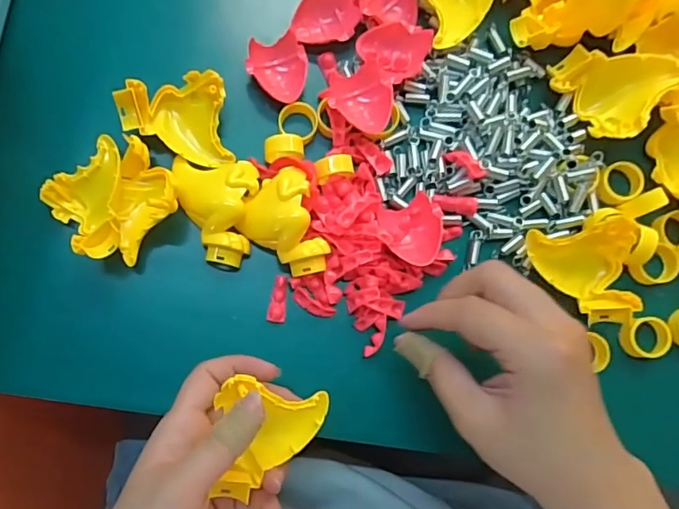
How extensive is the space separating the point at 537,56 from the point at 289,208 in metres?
0.196

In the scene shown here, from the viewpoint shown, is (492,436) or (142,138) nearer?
(492,436)

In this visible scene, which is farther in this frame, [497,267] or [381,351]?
[381,351]

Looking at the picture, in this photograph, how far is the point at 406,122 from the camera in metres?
0.357

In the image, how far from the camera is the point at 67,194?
0.311m

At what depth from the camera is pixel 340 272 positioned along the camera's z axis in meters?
0.328

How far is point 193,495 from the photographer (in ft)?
0.725

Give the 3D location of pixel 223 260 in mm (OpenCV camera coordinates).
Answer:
(-75, 4, 316)

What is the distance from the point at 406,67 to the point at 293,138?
88 millimetres

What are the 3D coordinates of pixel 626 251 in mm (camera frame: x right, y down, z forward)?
(174, 1, 348)

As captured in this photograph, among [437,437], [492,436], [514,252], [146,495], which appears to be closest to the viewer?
[146,495]

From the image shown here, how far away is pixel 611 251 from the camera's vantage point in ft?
1.150

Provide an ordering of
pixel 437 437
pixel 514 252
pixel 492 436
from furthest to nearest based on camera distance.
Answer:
pixel 514 252, pixel 437 437, pixel 492 436

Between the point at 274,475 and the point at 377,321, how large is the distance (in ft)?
0.384

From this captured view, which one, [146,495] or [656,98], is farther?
[656,98]

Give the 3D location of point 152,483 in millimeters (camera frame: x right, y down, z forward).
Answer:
(-86, 106, 215)

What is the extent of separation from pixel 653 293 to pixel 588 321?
52 mm

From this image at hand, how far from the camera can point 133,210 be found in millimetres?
322

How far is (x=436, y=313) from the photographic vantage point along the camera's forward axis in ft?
0.909

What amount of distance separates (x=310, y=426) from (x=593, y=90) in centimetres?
28.2

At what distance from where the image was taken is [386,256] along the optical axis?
33.4cm

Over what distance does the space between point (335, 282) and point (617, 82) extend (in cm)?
21.7

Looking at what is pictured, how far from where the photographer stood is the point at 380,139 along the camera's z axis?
1.152 feet
